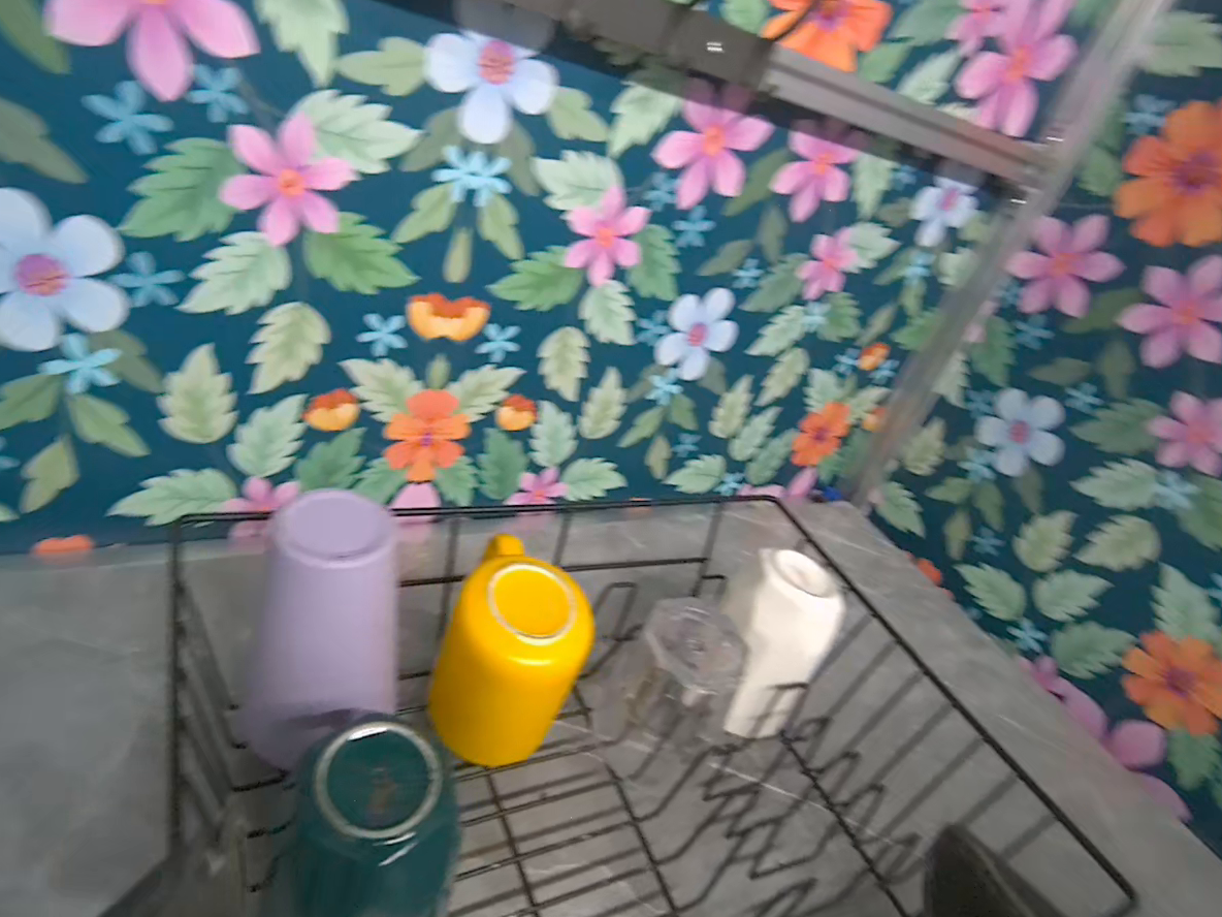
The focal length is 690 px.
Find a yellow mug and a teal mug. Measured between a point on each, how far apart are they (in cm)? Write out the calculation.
Yellow mug: at (519, 631), depth ≈ 36.9 cm
Teal mug: at (354, 902), depth ≈ 25.5 cm
Difference across the image ≈ 8.4 cm
Depth difference = 36.9 − 25.5 = 11.4 cm
Straight-line distance = √(difference across the image² + depth difference²) = √(8.4² + 11.4²) = 14.2 cm
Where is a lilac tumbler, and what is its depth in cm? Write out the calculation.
Position in the image: (327, 635)
Edges: (259, 622), (396, 642)
Apparent size = √((396 − 259)² + (642 − 622)²) = 138 px
Real size ≈ 6.7 cm
Depth = focal length × real size / apparent size = 690 × 6.7 / 138 = 33.5 cm
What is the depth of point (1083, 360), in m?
0.708
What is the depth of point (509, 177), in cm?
49.9
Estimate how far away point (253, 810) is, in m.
0.379
